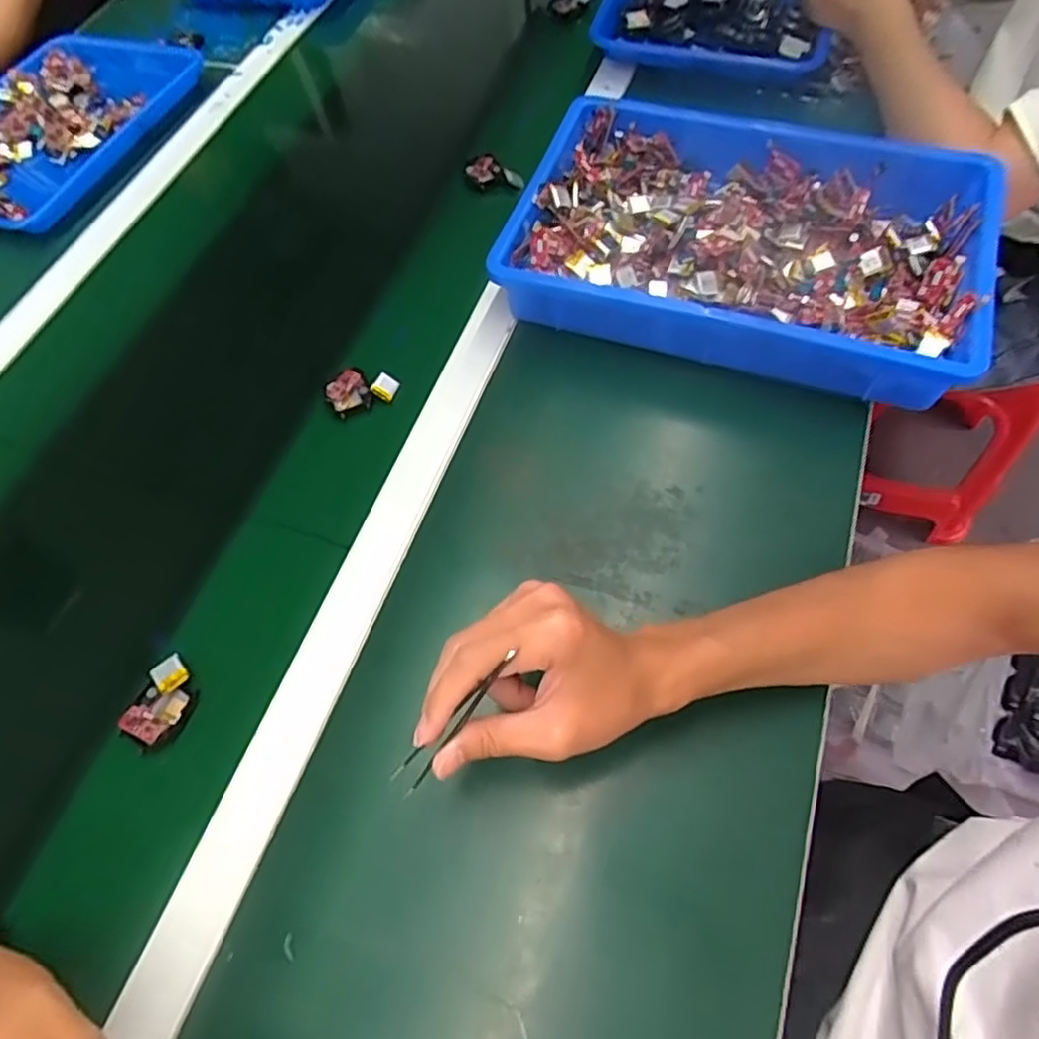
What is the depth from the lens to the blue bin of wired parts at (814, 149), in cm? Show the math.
Edge pixels: (487, 255), (993, 349)
Actual span parallel to the image plane ≈ 44.7 cm
Span in pixels = √((993 − 487)² + (349 − 255)²) = 515 px
Focal length ≈ 670 px
Distance from the camera = focal length × actual span / span in pixels = 670 × 44.7 / 515 = 58.2 cm
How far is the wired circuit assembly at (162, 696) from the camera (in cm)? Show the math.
Edge pixels: (186, 663), (135, 743)
Actual span parallel to the image plane ≈ 6.3 cm
Span in pixels = √((186 − 135)² + (743 − 663)²) = 95 px
Distance from the camera = focal length × actual span / span in pixels = 670 × 6.3 / 95 = 44.4 cm
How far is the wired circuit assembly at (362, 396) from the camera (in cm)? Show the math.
Edge pixels: (325, 400), (395, 379)
Actual span parallel to the image plane ≈ 6.2 cm
Span in pixels = √((395 − 325)² + (400 − 379)²) = 73 px
Distance from the camera = focal length × actual span / span in pixels = 670 × 6.2 / 73 = 56.9 cm
